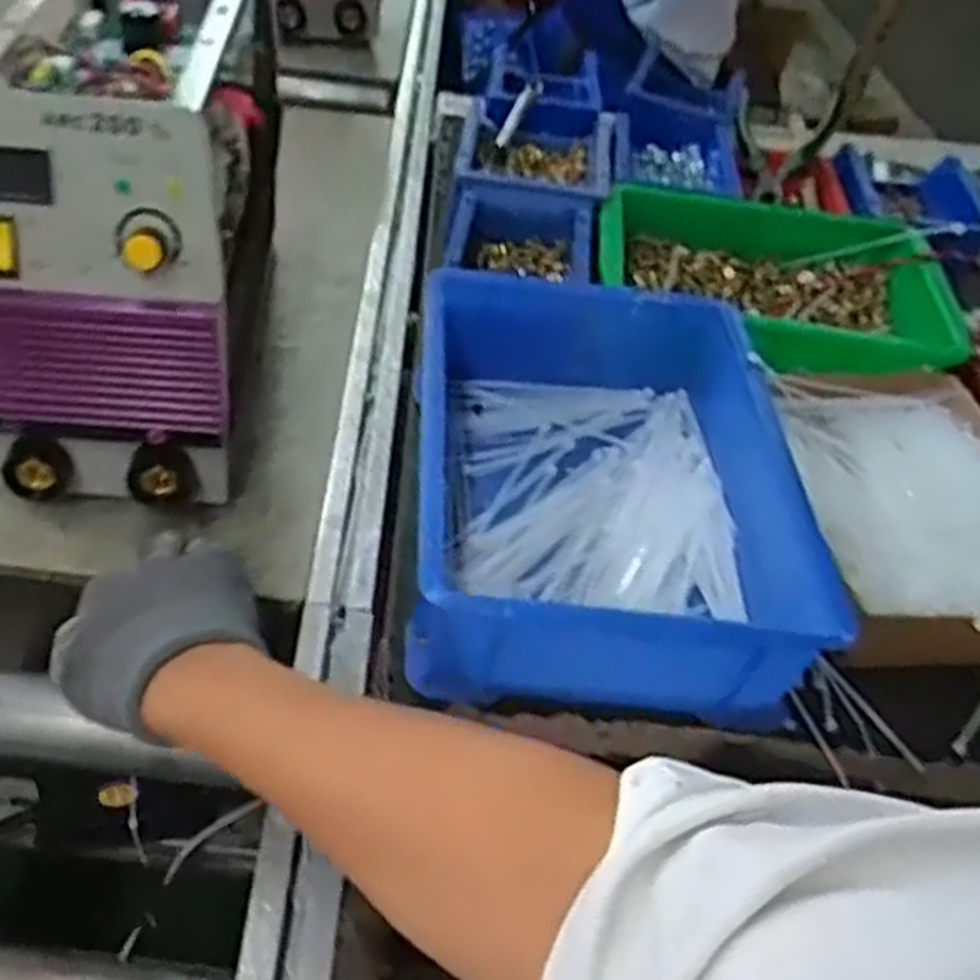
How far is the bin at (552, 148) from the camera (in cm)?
85.2
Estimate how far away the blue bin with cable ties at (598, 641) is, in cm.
59.0
